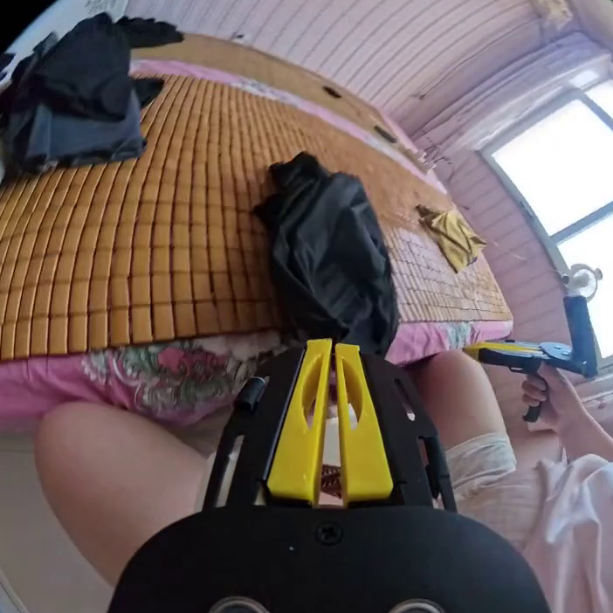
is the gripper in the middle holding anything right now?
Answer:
no, nothing in its jaws
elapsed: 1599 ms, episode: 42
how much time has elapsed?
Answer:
1599 ms have elapsed.
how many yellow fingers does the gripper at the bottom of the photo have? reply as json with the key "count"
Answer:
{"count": 2}
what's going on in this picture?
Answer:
someone is sitting by a bed covered with a brown tiled mat and some clothes, holding a gripper tool in a room with pink walls and a bright window.
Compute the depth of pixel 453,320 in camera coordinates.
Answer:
0.583 m
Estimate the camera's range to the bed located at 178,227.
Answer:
0.295 m
